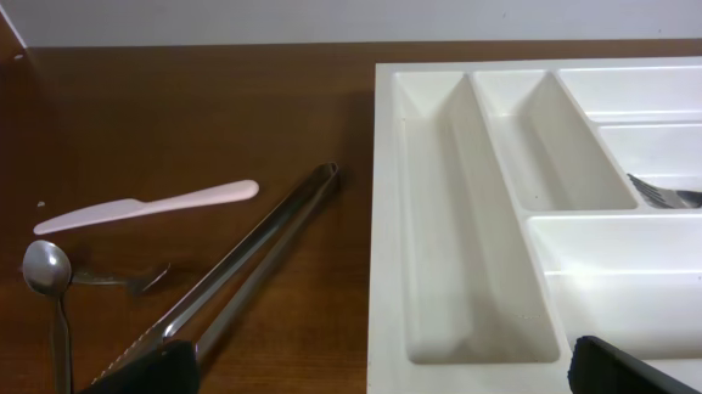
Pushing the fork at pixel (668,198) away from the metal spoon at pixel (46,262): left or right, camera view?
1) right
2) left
1
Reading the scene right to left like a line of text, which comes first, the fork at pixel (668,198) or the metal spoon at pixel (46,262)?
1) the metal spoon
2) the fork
2
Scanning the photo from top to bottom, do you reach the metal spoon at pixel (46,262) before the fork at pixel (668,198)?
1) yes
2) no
2
